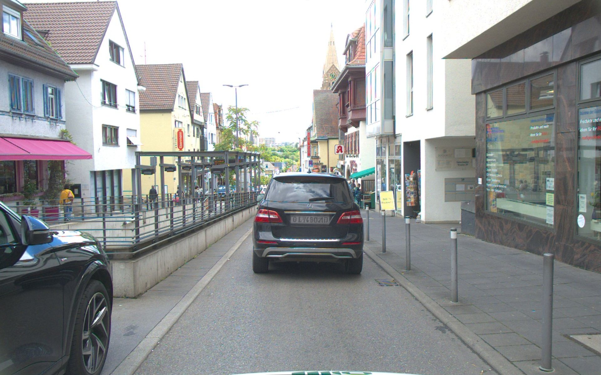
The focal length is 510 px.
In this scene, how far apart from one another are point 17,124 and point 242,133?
16103 mm

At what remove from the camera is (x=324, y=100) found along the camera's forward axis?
72922 mm

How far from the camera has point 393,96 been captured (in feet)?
74.8

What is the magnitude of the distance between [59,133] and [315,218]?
73.8ft

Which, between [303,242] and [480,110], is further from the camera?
[480,110]

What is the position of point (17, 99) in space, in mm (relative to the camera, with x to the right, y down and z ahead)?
(-12702, -3556, 22271)

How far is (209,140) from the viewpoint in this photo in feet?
242

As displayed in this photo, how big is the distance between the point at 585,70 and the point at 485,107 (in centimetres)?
413

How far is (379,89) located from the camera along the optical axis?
74.4 ft

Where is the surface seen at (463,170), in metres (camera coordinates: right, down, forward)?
(5.68, -0.48, 18.15)

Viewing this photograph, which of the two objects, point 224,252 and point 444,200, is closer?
point 224,252

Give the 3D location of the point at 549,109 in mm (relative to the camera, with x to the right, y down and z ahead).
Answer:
(4505, -1318, 9322)

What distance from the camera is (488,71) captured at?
12.0 m

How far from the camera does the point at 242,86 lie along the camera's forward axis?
114ft

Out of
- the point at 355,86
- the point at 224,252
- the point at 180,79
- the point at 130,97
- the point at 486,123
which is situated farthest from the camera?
the point at 180,79

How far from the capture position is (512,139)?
12.3 metres

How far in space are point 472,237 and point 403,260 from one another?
3656 millimetres

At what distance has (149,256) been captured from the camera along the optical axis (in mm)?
7184

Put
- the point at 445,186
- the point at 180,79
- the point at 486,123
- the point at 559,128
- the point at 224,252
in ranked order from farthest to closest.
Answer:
the point at 180,79
the point at 445,186
the point at 486,123
the point at 224,252
the point at 559,128

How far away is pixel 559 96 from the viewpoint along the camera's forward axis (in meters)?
8.97

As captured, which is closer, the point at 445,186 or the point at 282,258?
the point at 282,258

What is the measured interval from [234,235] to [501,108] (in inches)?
320

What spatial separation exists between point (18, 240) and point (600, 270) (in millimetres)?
8070
